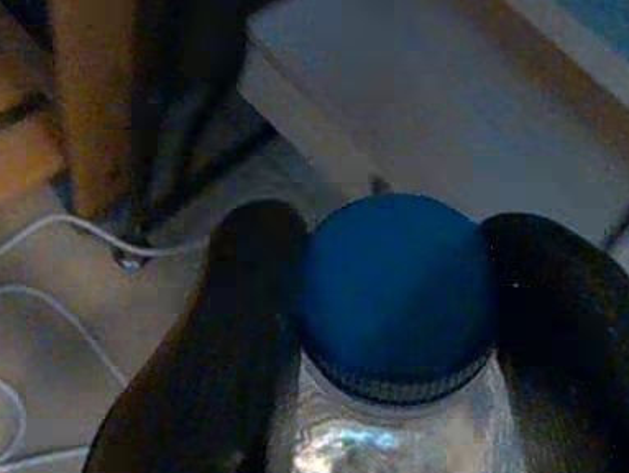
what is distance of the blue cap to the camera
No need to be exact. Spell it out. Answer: eighty-seven millimetres
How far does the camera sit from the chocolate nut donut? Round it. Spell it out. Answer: not in this picture
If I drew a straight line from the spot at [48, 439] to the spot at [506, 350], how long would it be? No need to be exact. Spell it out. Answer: six hundred fifty-five millimetres
